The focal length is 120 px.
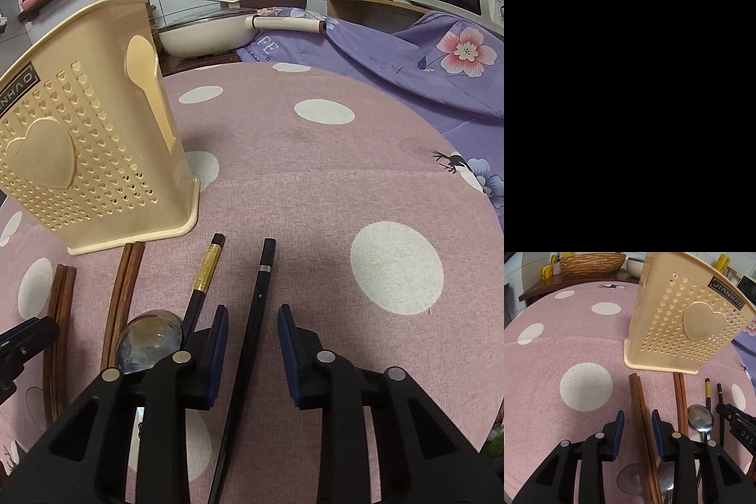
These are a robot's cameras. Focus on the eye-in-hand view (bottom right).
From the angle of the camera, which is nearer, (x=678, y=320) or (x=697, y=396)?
(x=678, y=320)

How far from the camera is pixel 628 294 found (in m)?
0.314

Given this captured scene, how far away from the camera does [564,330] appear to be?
187 millimetres

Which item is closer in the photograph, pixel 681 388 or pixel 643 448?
pixel 643 448

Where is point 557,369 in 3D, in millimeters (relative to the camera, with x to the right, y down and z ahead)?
(-104, -13, 146)

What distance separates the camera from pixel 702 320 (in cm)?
9.2

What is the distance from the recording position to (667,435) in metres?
0.076

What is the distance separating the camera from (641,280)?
0.094m

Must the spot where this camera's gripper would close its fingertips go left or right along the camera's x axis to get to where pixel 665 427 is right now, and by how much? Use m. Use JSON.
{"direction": "right", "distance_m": 0.018}

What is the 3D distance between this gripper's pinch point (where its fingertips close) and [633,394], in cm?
2.6

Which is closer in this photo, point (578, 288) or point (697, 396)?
point (697, 396)

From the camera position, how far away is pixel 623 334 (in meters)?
0.205

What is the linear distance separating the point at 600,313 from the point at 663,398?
215 millimetres

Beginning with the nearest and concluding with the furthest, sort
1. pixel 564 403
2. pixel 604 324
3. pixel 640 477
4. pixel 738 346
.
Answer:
pixel 640 477, pixel 564 403, pixel 604 324, pixel 738 346

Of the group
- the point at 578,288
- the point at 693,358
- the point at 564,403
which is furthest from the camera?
the point at 578,288

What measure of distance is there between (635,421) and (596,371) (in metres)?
0.084

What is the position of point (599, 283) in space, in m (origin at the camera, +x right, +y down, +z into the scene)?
(-0.129, -0.381, 0.356)

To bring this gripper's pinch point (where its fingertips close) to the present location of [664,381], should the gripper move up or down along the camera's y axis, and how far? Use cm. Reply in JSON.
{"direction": "up", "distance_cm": 3.5}

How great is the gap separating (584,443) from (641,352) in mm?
117

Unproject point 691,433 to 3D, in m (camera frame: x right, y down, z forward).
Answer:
(0.084, 0.077, 0.134)

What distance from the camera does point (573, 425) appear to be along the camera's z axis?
0.117 metres

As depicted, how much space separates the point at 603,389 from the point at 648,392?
2.29 inches

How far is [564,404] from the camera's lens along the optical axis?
12.6cm

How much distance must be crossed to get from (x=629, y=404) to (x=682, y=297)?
128 millimetres

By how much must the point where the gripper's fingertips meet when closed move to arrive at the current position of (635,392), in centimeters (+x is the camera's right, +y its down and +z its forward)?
(-0.3, -2.2, 1.7)

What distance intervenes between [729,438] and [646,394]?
0.576ft

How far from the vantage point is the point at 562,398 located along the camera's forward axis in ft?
0.424
